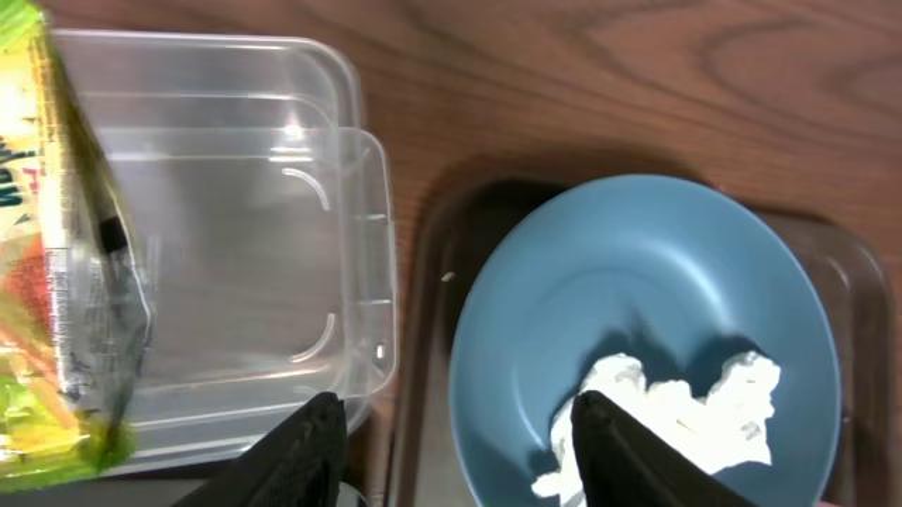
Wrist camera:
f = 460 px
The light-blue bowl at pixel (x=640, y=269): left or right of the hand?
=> right
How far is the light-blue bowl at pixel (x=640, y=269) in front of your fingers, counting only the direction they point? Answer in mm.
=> 162
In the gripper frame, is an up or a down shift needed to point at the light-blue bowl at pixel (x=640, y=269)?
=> down
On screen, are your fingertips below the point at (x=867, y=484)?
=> no
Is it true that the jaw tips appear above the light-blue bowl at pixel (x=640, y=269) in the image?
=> no
